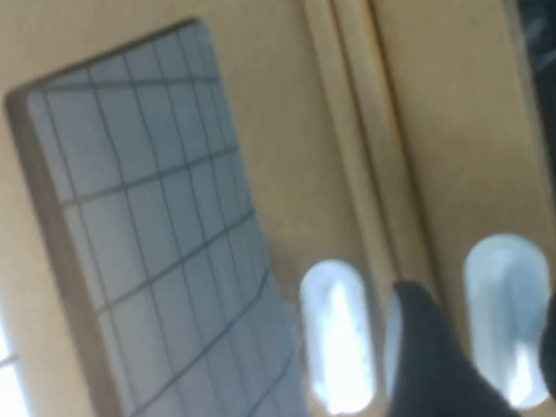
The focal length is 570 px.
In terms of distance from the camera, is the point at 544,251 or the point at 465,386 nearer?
the point at 465,386

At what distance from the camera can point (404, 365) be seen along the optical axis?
0.082 meters

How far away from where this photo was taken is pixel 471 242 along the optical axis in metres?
0.129

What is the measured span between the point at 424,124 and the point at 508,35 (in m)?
0.024

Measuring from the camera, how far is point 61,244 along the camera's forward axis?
18.4cm

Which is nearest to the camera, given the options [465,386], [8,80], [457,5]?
[465,386]

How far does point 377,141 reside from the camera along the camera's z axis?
13.2cm

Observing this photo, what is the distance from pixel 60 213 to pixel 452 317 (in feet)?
0.409

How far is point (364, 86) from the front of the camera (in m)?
0.131

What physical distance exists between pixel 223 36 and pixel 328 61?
3.0cm

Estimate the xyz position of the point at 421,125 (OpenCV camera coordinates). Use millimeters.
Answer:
(32, -19, 130)

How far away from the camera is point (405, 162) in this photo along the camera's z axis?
13.2 centimetres

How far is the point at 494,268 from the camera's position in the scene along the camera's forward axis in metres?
0.123

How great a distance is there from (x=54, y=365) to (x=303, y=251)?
0.327 feet

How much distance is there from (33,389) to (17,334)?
2.0 centimetres

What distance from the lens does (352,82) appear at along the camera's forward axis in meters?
0.132

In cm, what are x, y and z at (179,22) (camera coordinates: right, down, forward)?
(-2.6, -4.9, 15.1)

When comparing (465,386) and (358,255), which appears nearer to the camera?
(465,386)

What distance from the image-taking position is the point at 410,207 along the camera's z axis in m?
0.132

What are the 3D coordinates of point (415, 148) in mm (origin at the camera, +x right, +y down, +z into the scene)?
(31, -14, 131)

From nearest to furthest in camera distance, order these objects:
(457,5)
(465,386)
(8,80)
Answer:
(465,386) < (457,5) < (8,80)

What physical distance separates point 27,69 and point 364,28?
0.105m

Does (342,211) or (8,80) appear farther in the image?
(8,80)
